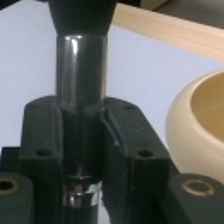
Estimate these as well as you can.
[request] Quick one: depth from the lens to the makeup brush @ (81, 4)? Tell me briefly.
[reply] Depth: 0.082 meters.
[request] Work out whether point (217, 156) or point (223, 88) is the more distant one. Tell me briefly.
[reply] It's point (223, 88).
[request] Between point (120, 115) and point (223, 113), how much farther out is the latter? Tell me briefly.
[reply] Roughly 0.170 meters farther from the camera.
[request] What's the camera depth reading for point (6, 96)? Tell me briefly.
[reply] 0.416 meters or so.
